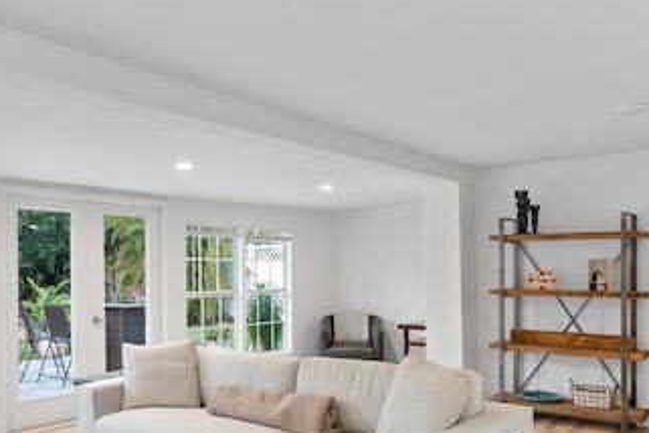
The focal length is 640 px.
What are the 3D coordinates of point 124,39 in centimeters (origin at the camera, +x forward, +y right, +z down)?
(242, -76, -66)

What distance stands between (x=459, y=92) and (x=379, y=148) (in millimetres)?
1126

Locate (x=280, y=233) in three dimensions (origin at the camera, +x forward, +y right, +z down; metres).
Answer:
(7.89, -0.57, 0.22)

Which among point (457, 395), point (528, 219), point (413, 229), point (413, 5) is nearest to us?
point (413, 5)

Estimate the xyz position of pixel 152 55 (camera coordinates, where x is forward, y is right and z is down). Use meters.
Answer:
(2.61, -0.70, -0.64)

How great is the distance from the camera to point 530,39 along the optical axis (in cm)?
269

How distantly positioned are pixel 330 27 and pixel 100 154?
2423 millimetres

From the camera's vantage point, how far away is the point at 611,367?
17.9 ft

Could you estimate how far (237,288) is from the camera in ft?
24.3

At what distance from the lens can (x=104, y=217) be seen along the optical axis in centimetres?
590

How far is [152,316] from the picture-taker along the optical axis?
6.31m

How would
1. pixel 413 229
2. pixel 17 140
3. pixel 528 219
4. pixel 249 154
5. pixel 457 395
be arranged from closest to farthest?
pixel 457 395 → pixel 17 140 → pixel 249 154 → pixel 528 219 → pixel 413 229

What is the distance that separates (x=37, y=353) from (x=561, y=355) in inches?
176

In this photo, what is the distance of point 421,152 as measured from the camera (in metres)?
5.04

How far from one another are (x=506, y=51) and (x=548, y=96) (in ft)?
2.81

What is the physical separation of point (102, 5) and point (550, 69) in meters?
1.99

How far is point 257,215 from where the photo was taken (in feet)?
24.9

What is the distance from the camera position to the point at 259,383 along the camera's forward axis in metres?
3.86

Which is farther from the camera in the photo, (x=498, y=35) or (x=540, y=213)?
(x=540, y=213)

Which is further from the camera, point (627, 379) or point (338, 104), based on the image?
point (627, 379)

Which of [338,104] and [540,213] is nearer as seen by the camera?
[338,104]

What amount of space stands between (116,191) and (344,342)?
136 inches

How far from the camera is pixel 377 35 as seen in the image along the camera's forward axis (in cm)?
255
